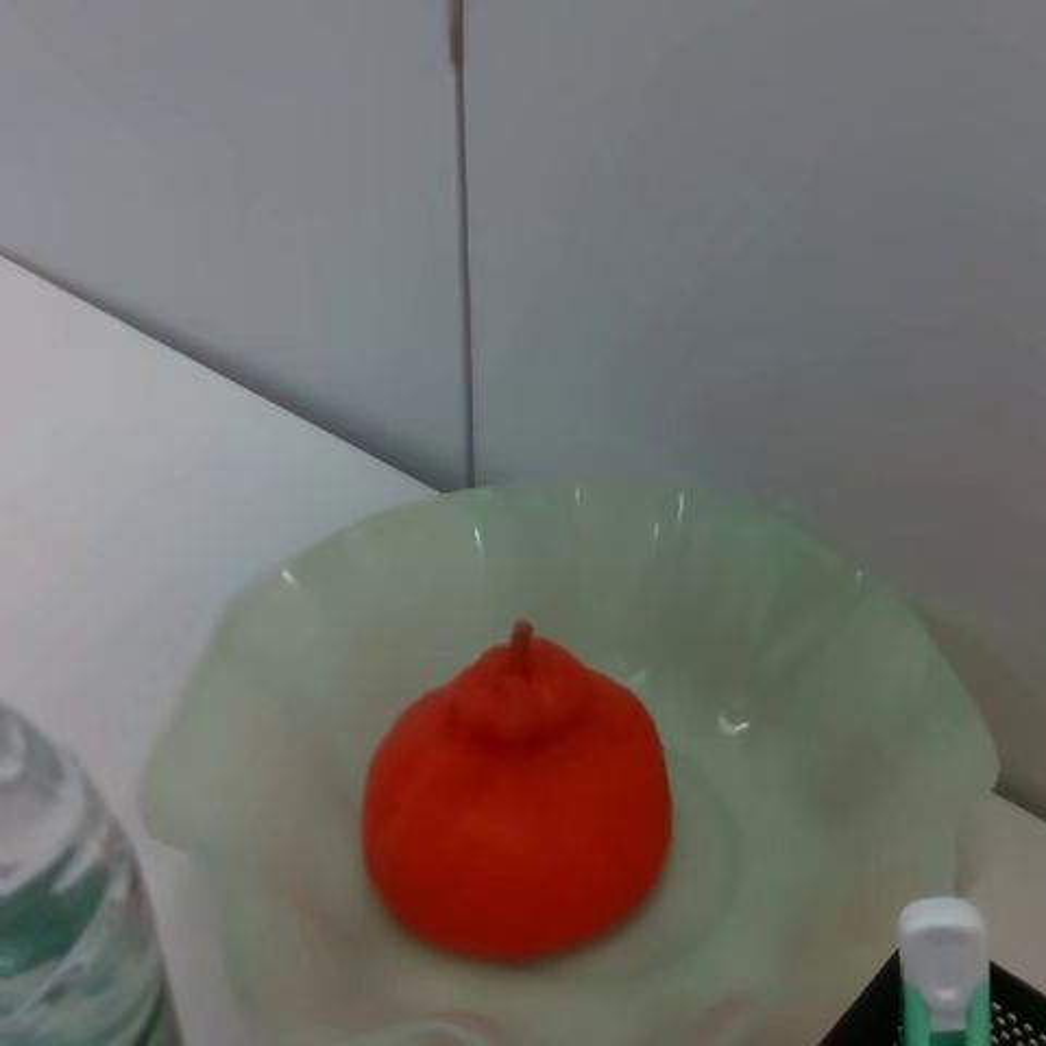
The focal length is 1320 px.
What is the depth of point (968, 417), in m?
0.375
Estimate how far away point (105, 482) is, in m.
0.510
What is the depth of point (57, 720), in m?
0.411
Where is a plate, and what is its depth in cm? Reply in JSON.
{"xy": [840, 657], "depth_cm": 40.8}
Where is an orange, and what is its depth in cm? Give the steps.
Location: (517, 809)
Endpoints: (403, 928), (635, 695)
Size in the image = √((635 − 403)² + (928 − 695)²) = 329 px
Physical size ≈ 8.5 cm
Distance from the camera = focal length × physical size ÷ size in the image = 1320 × 8.5 ÷ 329 = 34.1 cm
